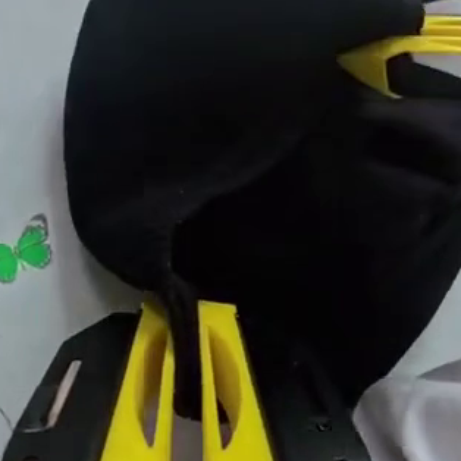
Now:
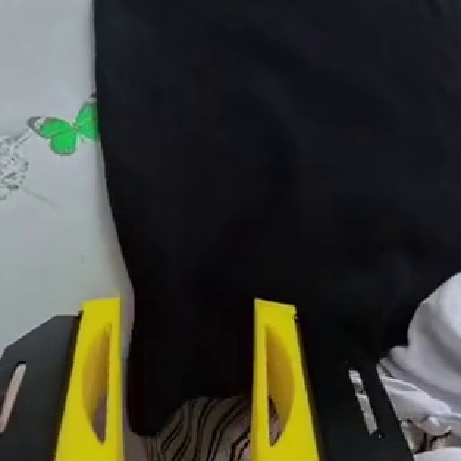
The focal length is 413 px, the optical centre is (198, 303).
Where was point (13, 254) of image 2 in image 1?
out of view
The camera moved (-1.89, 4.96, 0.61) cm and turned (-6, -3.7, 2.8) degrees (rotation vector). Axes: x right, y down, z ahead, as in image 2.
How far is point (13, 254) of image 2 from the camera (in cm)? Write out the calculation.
Match in image 1: out of view, so can't triangulate
Depth by eye ~ 19.8 cm
